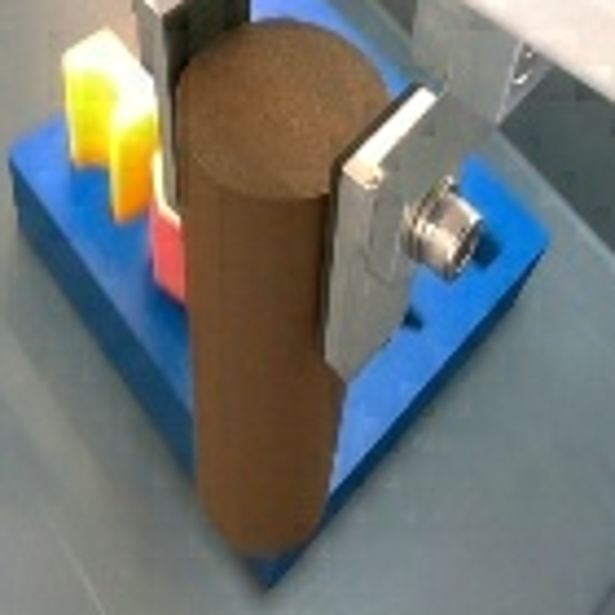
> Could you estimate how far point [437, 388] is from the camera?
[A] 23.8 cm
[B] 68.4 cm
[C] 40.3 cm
C
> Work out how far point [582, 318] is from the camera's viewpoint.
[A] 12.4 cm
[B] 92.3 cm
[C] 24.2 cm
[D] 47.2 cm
D
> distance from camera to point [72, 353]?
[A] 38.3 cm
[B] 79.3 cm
A
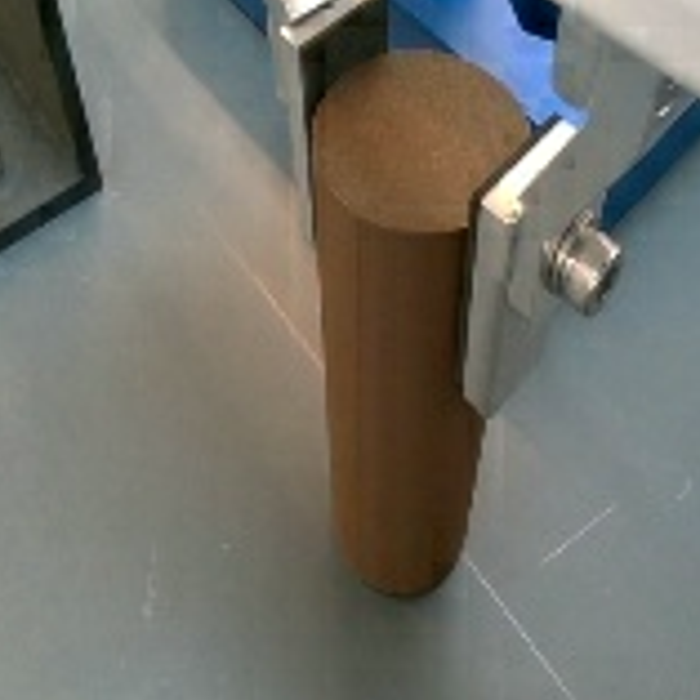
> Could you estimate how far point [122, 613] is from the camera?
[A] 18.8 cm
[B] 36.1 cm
A
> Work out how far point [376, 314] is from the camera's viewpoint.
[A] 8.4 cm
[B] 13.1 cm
B
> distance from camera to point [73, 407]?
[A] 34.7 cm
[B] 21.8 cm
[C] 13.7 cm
B
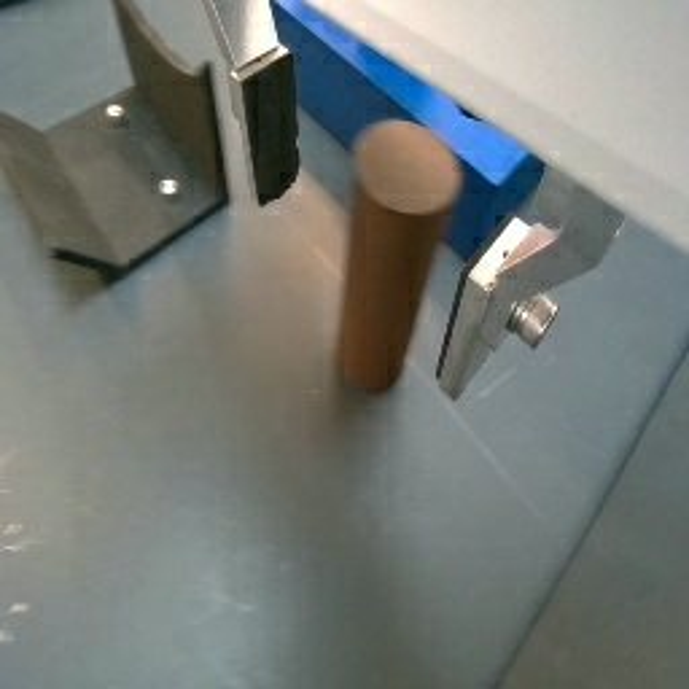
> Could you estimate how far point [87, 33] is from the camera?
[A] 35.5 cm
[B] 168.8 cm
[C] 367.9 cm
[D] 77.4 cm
A
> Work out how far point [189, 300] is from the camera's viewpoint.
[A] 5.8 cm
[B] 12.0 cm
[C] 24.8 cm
C
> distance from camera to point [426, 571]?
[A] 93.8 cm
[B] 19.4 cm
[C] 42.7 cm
B
